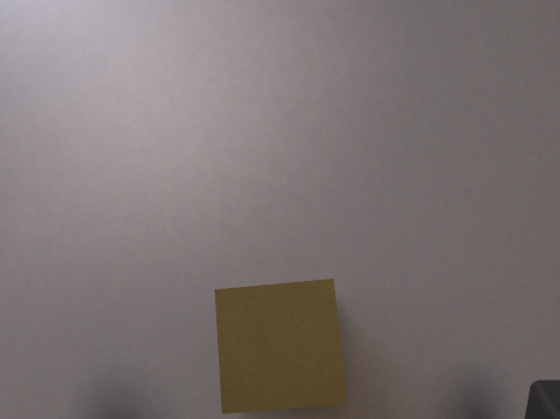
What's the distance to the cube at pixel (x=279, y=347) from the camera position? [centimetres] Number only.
14.3

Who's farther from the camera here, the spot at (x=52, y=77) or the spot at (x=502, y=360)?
spot at (x=52, y=77)

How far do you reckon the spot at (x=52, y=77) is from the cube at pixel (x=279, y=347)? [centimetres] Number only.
10.8

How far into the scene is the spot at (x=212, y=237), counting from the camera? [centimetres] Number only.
17.7

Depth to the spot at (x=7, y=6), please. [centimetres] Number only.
20.0

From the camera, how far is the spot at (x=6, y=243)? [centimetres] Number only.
18.1

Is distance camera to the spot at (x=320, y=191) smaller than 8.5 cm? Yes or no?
no

